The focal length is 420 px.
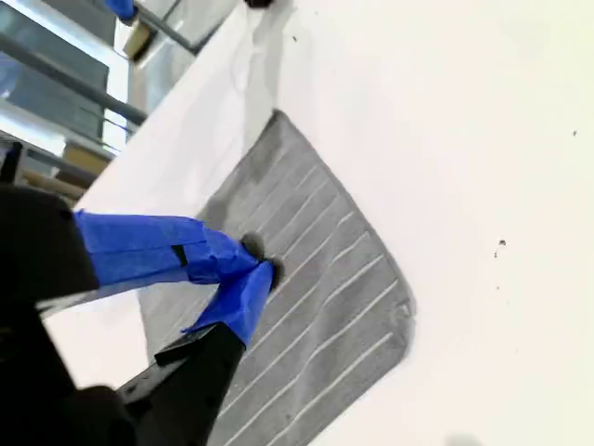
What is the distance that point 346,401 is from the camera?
0.28 meters

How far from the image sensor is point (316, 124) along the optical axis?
0.38 meters

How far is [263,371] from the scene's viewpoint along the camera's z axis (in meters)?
0.33

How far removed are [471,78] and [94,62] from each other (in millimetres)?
2790

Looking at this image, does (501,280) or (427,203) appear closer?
(501,280)

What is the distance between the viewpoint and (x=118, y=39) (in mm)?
2570

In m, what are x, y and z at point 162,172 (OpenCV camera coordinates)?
(-0.177, -0.065, 0.542)

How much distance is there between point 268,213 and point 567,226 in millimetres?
232

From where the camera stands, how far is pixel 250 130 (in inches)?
17.40

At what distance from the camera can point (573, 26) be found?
0.25m

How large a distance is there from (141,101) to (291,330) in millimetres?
2313

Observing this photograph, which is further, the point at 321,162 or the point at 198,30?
the point at 198,30

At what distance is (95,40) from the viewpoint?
247.0cm

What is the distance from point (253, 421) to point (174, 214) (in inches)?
10.40

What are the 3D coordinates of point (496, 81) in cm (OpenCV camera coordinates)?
(12.8, -9.2, 27.7)

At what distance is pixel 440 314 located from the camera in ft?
0.84

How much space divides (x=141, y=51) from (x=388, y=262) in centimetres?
265.7

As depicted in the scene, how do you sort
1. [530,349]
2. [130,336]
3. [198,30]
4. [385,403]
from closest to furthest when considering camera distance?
[530,349]
[385,403]
[130,336]
[198,30]

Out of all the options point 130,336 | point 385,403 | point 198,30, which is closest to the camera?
point 385,403

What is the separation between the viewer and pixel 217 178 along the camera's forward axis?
0.46 meters

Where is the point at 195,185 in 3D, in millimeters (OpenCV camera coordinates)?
(-121, -43, 483)

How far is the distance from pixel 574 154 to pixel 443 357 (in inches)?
5.34

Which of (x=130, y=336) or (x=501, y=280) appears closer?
(x=501, y=280)
